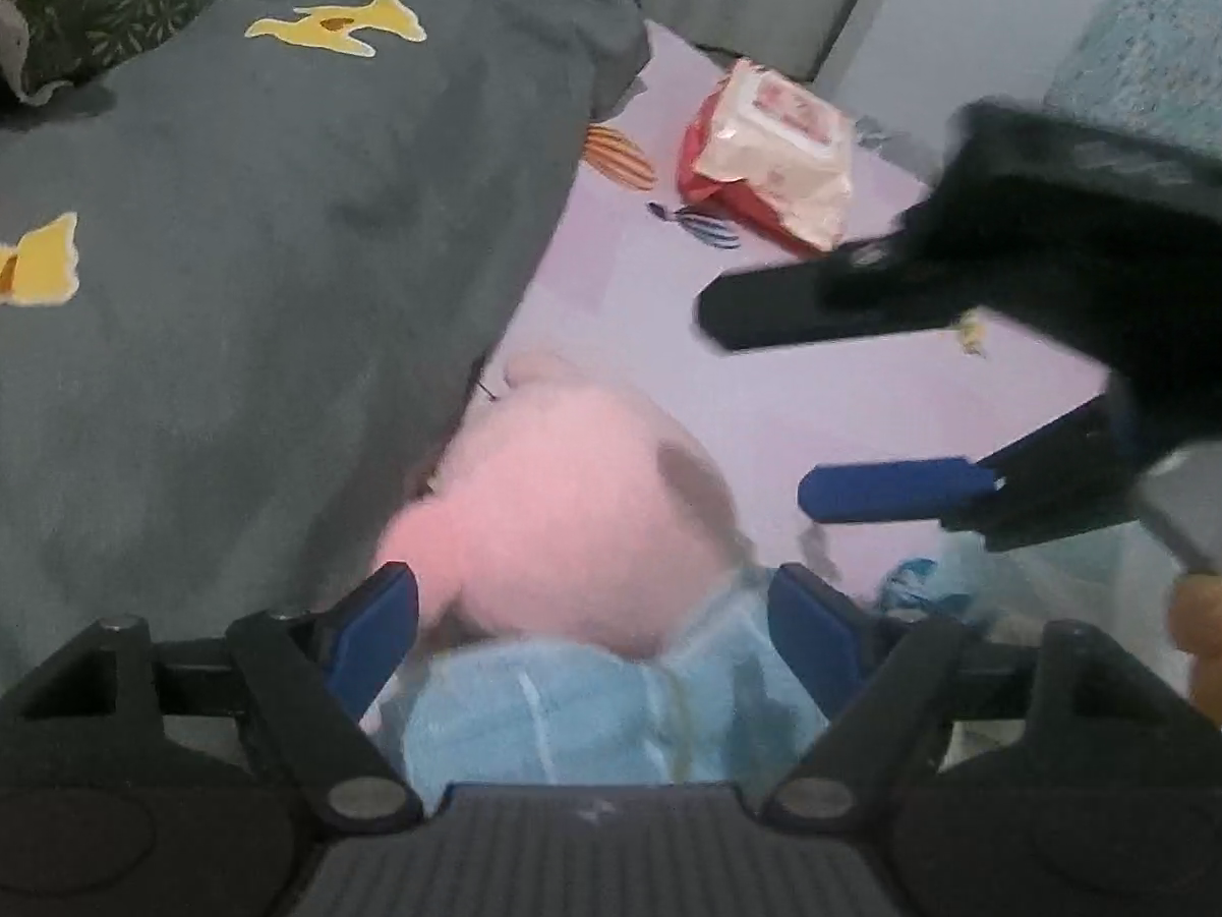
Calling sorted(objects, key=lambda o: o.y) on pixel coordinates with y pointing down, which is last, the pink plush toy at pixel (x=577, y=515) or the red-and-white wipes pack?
The pink plush toy
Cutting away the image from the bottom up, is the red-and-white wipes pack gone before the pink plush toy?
No
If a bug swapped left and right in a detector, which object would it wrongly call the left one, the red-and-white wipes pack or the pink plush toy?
The red-and-white wipes pack
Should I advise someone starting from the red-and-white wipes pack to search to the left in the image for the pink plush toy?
Yes
